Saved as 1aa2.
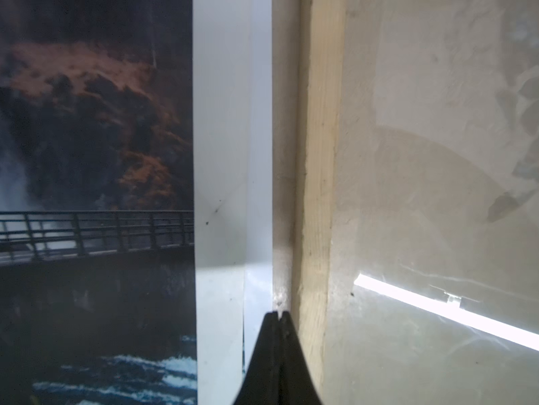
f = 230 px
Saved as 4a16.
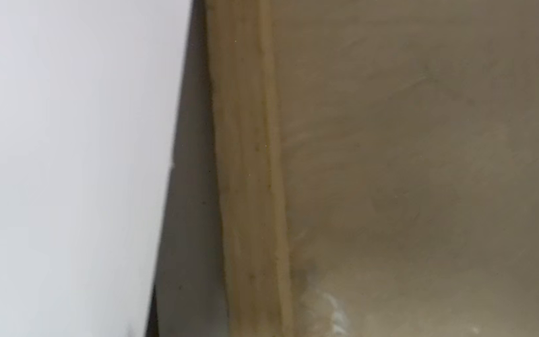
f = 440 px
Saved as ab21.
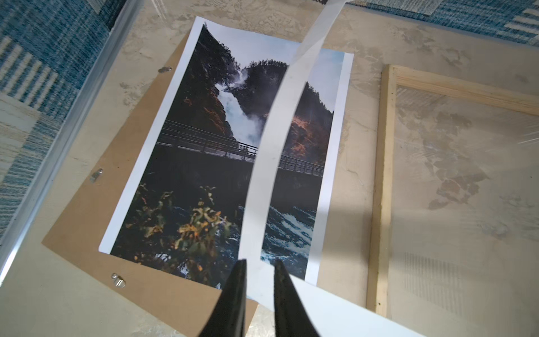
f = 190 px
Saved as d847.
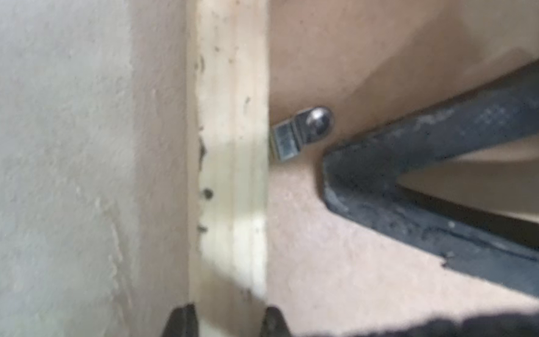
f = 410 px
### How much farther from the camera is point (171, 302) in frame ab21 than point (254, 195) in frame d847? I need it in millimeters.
164 millimetres.

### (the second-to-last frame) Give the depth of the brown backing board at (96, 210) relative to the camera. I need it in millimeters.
Roughly 275 millimetres.

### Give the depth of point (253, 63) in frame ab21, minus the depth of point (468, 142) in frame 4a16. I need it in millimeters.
208 millimetres.

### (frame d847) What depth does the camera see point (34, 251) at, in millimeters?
Roughly 96 millimetres.

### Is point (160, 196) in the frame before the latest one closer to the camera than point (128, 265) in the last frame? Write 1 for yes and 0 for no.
0

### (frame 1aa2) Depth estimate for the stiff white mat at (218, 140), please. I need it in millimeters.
Roughly 109 millimetres.

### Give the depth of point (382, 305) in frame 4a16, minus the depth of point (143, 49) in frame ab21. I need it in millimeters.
-209 millimetres.

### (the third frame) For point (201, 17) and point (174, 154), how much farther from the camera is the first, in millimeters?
Roughly 71 millimetres.

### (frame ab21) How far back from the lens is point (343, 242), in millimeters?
Roughly 274 millimetres.

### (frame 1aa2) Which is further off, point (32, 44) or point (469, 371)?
Point (469, 371).

